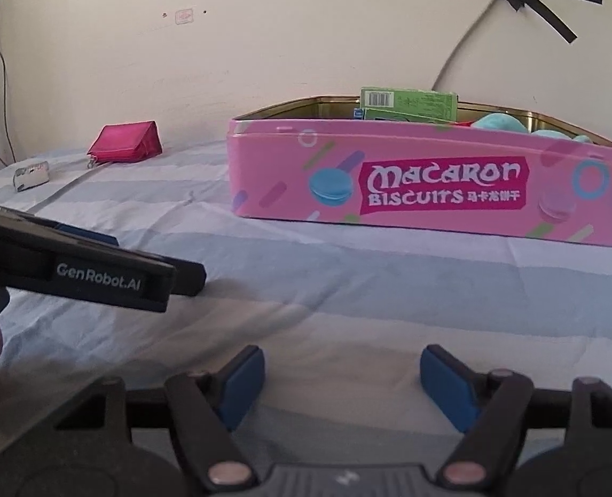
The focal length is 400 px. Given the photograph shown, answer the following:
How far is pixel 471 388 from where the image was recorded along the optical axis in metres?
0.09

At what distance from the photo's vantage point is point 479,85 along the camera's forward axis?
0.50 meters

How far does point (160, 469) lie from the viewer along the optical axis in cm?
5.5

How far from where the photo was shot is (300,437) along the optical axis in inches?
5.04

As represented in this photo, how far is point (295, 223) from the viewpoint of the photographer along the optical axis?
28.9 centimetres

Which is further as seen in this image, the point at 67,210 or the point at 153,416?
the point at 67,210

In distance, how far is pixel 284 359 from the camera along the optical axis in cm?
16.5

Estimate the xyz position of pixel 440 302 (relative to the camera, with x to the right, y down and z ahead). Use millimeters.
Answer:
(69, 28, 193)

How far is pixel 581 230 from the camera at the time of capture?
0.23 meters

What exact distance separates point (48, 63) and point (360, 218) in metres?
0.81

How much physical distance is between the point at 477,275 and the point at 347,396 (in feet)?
0.38

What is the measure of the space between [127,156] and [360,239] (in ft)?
1.33

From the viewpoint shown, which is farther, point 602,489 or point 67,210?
point 67,210

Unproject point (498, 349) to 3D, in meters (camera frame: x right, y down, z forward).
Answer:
(0.086, 0.045, 0.159)

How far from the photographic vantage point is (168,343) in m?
0.18

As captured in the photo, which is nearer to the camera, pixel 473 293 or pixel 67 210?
pixel 473 293

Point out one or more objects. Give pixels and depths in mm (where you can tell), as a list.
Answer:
- pink wallet (127,140): 527 mm
- teal plush toy (501,121)

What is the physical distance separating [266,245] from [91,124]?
2.116 feet
